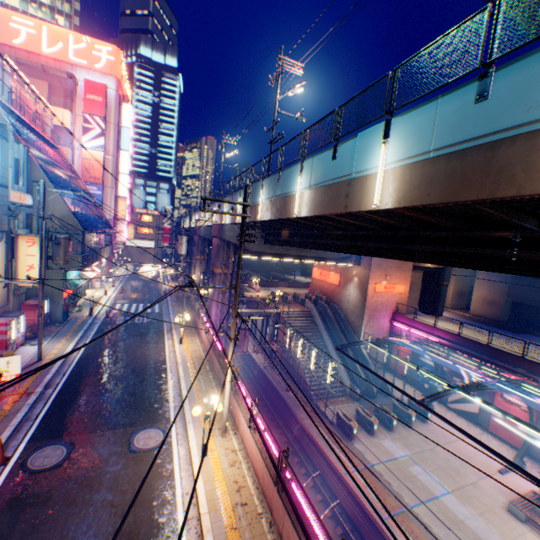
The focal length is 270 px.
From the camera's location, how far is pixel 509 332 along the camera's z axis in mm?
34781

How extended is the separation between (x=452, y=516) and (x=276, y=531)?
14033 millimetres

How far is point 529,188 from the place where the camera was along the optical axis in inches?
186

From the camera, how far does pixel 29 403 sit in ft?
38.5

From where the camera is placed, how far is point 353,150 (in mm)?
9094

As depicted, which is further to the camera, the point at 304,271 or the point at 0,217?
the point at 304,271

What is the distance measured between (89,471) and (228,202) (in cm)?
1030

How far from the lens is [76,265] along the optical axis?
21.5 metres

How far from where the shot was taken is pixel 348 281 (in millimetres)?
34000

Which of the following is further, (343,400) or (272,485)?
(343,400)

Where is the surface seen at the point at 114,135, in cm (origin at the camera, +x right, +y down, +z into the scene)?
(-2263, -1956, 3925)

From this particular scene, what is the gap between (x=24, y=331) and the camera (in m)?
17.0

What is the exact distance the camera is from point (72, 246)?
24.8 metres

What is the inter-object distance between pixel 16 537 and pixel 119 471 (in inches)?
104

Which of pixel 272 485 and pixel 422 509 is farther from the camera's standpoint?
pixel 422 509

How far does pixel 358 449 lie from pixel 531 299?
3557 cm

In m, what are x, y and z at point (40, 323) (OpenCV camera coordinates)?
(-12.83, 3.00, 15.12)

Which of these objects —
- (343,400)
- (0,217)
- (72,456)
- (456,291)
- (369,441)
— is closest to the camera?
(72,456)

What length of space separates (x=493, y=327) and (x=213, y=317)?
1454 inches

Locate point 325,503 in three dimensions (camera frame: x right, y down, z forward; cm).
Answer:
(335, 1416, 1639)

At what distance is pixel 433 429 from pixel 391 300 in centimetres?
1395

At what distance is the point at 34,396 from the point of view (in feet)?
40.2

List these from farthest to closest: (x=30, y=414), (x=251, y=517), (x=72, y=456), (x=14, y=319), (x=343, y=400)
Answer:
(x=343, y=400), (x=14, y=319), (x=30, y=414), (x=72, y=456), (x=251, y=517)
